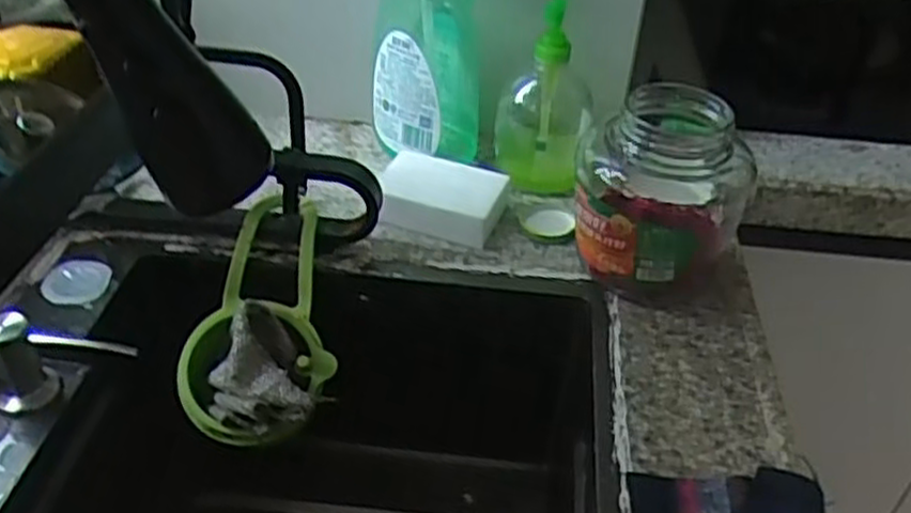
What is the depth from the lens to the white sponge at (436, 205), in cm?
70.2
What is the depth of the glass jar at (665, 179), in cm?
62.8
